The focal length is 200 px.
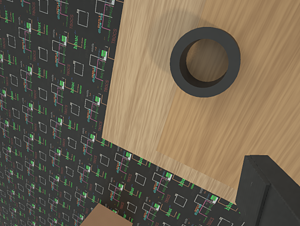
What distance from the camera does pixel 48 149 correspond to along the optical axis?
1963mm

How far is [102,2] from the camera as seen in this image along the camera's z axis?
123.9 centimetres

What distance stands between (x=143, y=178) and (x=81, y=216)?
1033mm

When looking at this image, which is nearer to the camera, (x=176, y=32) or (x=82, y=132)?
(x=176, y=32)

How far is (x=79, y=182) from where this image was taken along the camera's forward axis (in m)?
1.949

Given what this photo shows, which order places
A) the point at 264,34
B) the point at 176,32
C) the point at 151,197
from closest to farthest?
the point at 264,34 < the point at 176,32 < the point at 151,197

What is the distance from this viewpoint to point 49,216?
2.402 meters

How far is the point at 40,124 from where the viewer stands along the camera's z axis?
187.4cm

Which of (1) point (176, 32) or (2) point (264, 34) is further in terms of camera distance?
(1) point (176, 32)

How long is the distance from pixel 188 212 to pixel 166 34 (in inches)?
58.83

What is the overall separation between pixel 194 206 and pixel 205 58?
140.1 centimetres

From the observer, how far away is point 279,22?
0.301 metres

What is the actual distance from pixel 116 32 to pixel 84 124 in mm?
781

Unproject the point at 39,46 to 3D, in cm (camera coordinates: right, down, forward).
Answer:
(-84.9, -51.0, 155.8)

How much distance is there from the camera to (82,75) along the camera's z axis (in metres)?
1.491

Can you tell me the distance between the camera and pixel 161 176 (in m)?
1.522

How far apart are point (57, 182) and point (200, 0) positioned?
2.235m

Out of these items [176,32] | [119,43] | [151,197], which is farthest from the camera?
[151,197]

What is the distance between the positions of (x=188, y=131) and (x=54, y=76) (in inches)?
58.24

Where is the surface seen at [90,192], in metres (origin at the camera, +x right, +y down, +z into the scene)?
(-0.565, 0.754, 1.934)

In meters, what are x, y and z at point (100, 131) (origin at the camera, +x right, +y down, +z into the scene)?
(-0.392, 0.150, 1.613)

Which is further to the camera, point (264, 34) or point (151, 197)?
point (151, 197)

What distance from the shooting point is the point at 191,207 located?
151.4cm
